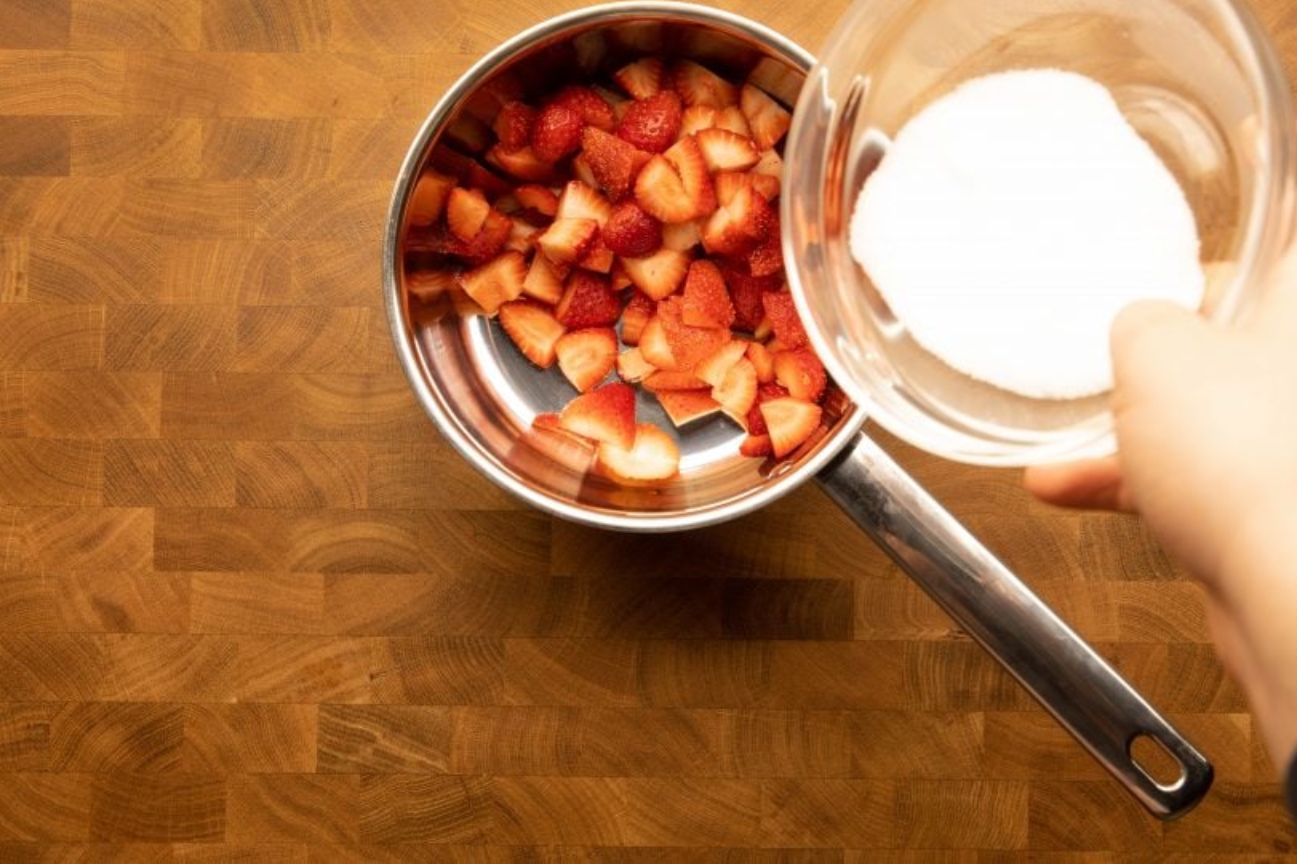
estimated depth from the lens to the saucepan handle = 54.8 cm.
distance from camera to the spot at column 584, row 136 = 59.7 cm.
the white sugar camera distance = 50.9 cm.
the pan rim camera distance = 57.3 cm.
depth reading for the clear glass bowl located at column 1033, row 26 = 54.7 cm.
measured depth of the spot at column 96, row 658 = 64.4 cm.
